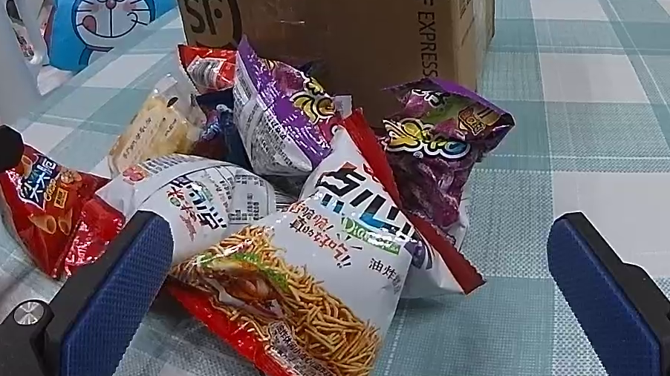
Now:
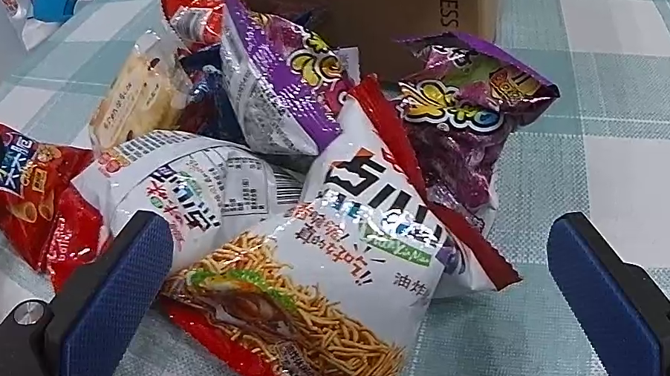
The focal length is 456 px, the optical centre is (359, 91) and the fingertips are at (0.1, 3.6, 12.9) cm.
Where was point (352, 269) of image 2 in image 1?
[334, 254]
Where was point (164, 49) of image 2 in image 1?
[181, 90]
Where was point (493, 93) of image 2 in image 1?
[461, 126]
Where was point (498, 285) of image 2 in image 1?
[465, 289]
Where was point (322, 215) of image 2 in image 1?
[311, 210]
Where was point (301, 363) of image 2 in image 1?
[289, 341]
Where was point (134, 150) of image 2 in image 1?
[155, 165]
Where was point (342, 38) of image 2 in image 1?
[338, 87]
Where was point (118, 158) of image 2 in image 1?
[141, 171]
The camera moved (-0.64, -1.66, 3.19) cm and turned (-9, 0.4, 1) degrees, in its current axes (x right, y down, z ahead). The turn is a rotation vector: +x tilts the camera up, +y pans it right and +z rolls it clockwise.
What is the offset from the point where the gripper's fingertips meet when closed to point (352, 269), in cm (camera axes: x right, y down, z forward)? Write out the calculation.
Same point in image 1: (334, 254)
Lens distortion: small
Without the rotation = (334, 254) rotated by (9, -0.4, -1) degrees = (334, 177)
Shift in y = 177 - 269 = -92 px
Pixels from centre = 177 - 91 = 86 px
Depth = (focal length * move down - pixels from centre * move ahead) / shift = (456 * (-1.66) - 86 * 3.19) / (-92) = (-756.96 - 274.34) / (-92) = -1031.3 / (-92) = 11.2 cm
Right of the camera ≈ -0.2 cm
Down from the camera ≈ 4.6 cm
Offset = (right, down, depth) - fingertips = (-0.2, 4.6, 11.2) - (0.1, 3.6, 12.9) = (-0.3, 1.0, -1.7) cm
Is that point where the fingertips would close? yes
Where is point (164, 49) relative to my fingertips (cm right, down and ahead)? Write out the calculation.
Same point in image 1: (181, 90)
Lens distortion: too large to triangulate
Depth ≈ 22.2 cm
Right of the camera ≈ -10.2 cm
Down from the camera ≈ -2.2 cm
Offset = (right, down, depth) - fingertips = (-10.2, -2.2, 22.2) - (0.1, 3.6, 12.9) = (-10.3, -5.8, 9.3) cm
Is that point where the fingertips would close? no
